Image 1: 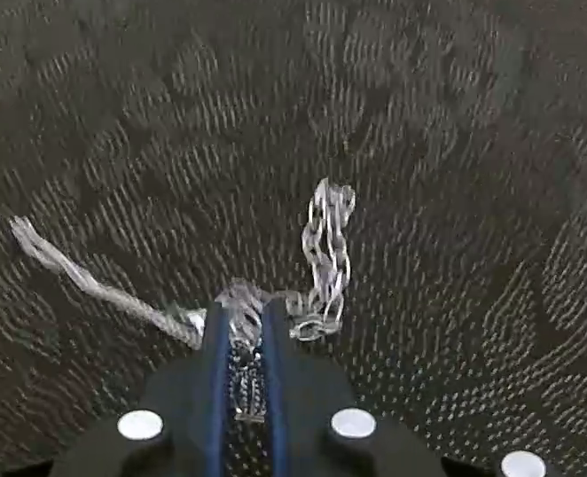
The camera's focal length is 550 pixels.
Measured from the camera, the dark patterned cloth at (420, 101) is 0.187m away.
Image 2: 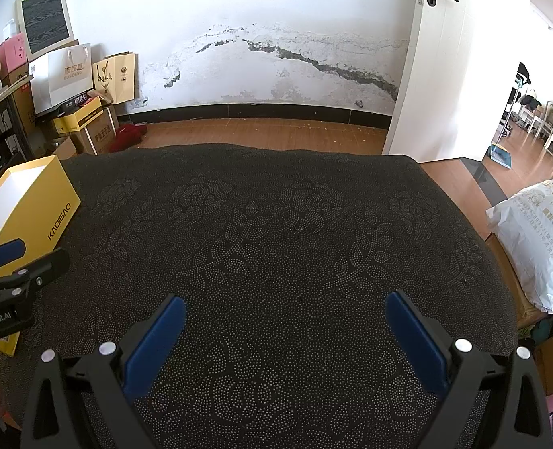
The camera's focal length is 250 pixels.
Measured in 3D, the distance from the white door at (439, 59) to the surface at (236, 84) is 1.162m.
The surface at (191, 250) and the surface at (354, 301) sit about 0.198m from each other.
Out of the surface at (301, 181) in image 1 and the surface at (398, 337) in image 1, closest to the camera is the surface at (398, 337) in image 1.
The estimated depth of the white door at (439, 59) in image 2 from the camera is 0.722m.
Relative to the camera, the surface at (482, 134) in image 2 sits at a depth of 1.162m.
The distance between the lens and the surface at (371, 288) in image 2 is 0.254m.
